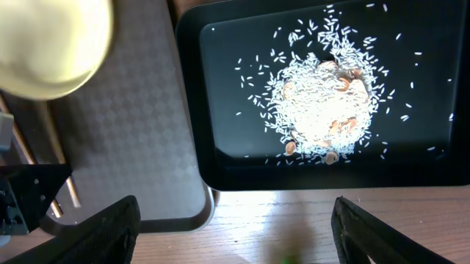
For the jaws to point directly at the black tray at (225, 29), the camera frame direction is up.
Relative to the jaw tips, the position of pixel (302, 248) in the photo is lower.
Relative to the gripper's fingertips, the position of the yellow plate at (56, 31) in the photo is higher.
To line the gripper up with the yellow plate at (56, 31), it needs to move 8.4 inches to the left.
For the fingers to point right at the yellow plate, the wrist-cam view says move up.
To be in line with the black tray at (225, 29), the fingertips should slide 0.3 inches to the left.
